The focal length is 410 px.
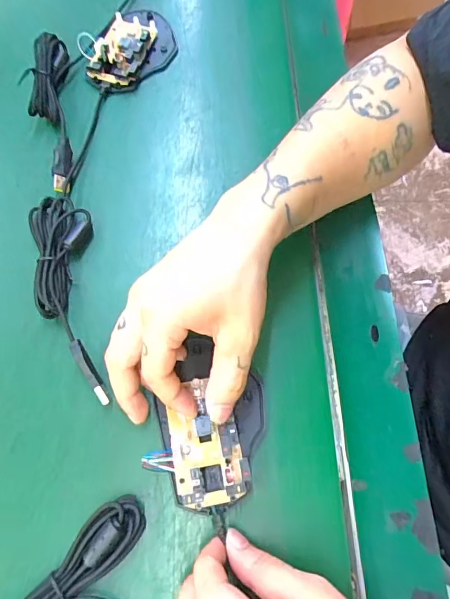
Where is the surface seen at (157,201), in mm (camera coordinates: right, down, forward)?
(-56, -82, 341)

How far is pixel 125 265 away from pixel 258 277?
127 millimetres

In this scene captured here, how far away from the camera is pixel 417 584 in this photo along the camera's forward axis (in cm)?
24.3

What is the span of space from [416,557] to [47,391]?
0.875 feet

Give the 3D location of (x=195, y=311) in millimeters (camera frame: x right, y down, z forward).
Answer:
(-17, 7, 234)

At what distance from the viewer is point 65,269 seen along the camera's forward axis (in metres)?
0.314

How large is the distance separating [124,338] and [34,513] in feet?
0.436

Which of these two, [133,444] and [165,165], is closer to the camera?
[133,444]

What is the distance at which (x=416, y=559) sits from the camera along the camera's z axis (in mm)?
248

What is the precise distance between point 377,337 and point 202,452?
15.1cm

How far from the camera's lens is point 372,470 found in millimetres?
265

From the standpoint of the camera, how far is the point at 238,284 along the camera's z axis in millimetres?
239

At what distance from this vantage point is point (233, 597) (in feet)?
0.654

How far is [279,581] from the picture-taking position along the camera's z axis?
218mm

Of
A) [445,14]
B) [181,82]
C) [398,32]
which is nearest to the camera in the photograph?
[445,14]

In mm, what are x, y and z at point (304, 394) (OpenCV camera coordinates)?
(56, 67, 287)

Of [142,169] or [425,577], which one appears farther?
[142,169]

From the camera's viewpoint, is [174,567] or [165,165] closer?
[174,567]

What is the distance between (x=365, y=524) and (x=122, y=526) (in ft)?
0.491

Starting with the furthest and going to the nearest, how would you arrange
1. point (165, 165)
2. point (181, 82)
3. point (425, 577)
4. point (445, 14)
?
point (181, 82)
point (165, 165)
point (445, 14)
point (425, 577)

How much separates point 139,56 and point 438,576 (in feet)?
1.550

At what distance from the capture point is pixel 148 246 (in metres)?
0.326

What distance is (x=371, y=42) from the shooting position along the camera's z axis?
1486 mm
